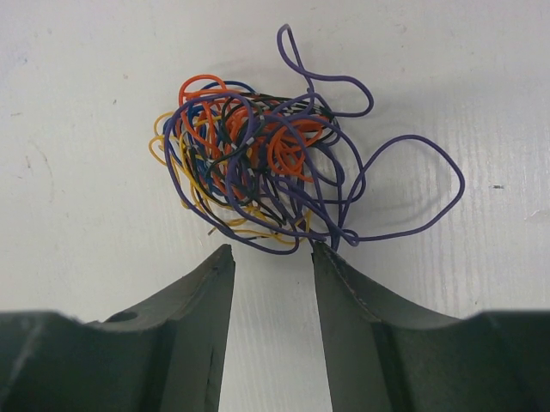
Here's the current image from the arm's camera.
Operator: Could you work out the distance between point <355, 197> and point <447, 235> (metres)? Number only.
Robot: 0.046
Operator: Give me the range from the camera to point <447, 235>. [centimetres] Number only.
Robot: 15.7
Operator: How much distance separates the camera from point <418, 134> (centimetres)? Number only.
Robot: 15.6
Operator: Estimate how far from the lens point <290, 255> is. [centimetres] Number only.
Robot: 18.1
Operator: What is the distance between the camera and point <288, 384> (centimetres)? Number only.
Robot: 19.0
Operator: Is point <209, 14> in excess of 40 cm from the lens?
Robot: no
